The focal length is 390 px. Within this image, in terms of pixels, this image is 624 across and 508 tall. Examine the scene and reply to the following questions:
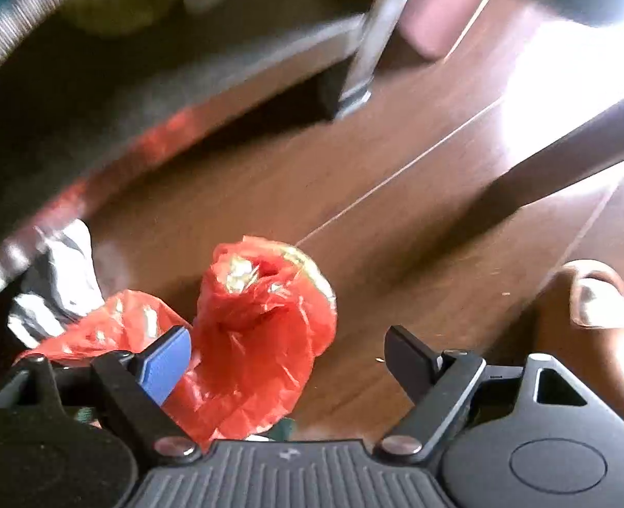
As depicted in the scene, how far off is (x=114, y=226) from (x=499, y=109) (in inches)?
11.91

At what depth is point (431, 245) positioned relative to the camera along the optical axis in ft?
0.811

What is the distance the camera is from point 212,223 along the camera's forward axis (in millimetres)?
225

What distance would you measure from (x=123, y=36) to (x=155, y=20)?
15 mm

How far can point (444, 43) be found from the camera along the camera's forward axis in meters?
0.267

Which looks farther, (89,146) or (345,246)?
(345,246)

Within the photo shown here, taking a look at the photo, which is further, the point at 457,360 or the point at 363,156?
the point at 363,156

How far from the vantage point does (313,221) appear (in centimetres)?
23.5

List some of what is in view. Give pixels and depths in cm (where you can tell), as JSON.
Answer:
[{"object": "dark chair leg", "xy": [592, 154]}, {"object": "wooden floor", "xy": [396, 226], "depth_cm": 24.5}, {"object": "crumpled red plastic bag", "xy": [262, 319]}, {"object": "crumpled white paper", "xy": [55, 278], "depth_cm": 17.4}, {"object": "brown slipper", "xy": [597, 319]}]

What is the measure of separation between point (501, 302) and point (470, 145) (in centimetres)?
11.7

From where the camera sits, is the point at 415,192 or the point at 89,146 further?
the point at 415,192

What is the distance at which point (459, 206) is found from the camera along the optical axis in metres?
0.256

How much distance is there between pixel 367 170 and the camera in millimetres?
247

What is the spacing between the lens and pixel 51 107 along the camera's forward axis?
11.5 centimetres

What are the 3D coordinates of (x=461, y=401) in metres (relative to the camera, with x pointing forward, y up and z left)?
(0.076, -0.032, -0.033)

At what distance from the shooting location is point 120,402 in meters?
0.069

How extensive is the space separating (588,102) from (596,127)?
0.574 feet

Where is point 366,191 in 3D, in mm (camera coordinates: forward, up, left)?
(245, 40, -35)
